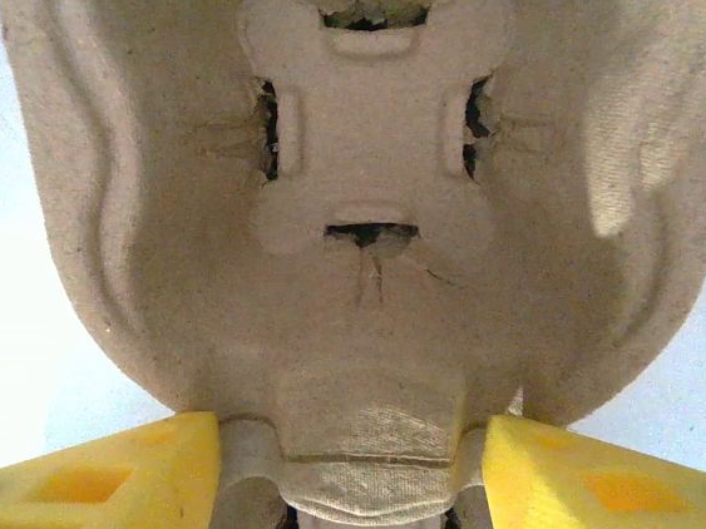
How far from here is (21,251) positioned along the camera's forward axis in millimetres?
165

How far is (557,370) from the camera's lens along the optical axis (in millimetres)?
88

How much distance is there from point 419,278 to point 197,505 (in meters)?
0.059

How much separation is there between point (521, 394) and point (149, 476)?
0.209 ft

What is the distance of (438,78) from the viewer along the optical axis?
0.341 feet

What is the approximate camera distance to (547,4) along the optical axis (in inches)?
3.40

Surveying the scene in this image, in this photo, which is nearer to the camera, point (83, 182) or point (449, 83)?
point (83, 182)

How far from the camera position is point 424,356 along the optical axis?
91 mm

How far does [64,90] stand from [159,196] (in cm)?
2.1

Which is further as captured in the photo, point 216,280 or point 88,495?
point 216,280

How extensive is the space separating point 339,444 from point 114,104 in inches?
2.67

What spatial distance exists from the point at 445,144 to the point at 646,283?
0.160 feet

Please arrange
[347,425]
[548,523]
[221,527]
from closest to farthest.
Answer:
[548,523] → [347,425] → [221,527]

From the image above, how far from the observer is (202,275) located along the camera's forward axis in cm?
9.6

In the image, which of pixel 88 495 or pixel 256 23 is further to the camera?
pixel 256 23

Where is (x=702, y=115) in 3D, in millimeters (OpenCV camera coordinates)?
(50, -21, 71)

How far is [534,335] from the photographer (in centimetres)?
9.1

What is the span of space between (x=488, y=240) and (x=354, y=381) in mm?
43

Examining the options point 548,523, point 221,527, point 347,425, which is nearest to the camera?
point 548,523

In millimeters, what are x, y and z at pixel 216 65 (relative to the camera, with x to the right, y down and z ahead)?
(-26, -38, 94)

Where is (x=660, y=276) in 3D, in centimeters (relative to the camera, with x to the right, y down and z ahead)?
(4.9, 0.2, 7.9)

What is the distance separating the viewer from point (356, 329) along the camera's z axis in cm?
9.5

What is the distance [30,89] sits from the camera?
7.0 cm
